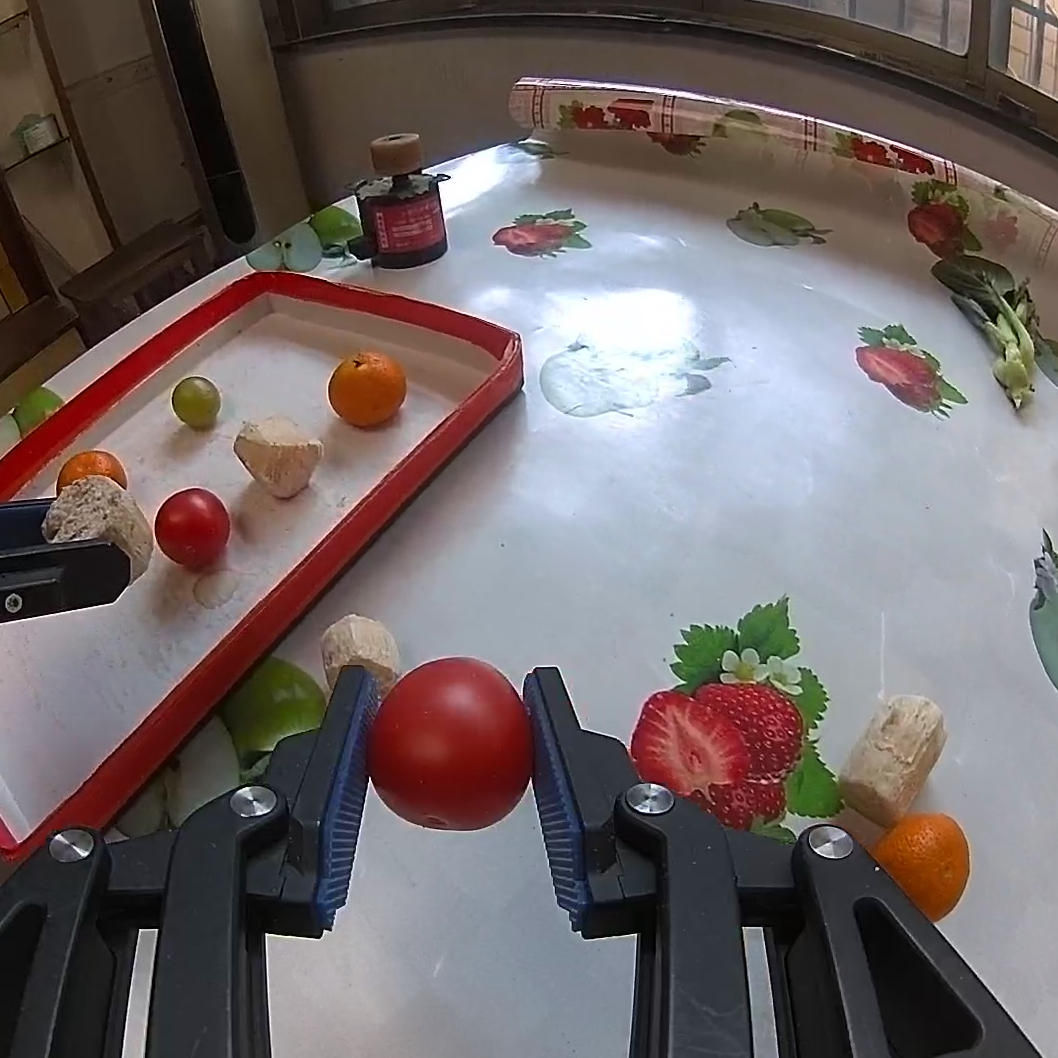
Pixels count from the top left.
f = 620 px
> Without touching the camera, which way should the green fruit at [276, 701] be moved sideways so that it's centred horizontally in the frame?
right
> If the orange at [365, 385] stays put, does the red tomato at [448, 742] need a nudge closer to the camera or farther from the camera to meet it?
farther
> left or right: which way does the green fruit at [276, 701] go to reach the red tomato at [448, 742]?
right
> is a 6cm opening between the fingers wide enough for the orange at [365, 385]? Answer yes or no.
Yes
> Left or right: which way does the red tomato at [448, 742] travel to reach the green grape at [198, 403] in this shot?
left
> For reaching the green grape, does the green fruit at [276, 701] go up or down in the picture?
up
